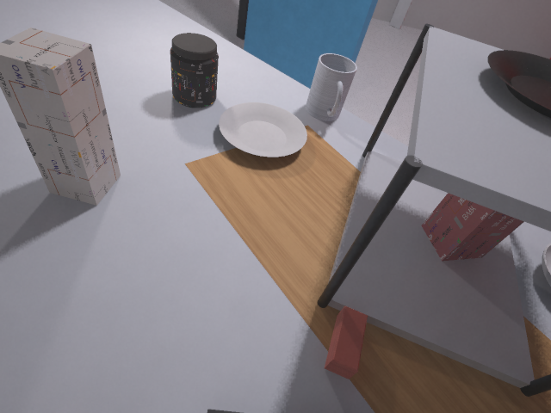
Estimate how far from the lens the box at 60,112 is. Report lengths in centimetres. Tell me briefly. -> Roughly 36.6 centimeters.
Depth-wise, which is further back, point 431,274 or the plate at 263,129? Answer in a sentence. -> The plate at 263,129, it's more distant.
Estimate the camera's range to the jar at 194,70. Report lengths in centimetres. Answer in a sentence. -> That's 61.1 centimeters.
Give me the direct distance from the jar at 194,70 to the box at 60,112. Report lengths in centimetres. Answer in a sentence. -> That's roughly 29.8 centimeters.
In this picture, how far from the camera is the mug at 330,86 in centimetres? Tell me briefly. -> 67.2 centimeters, roughly.
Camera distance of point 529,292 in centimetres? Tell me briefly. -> Looks like 51.7 centimeters.
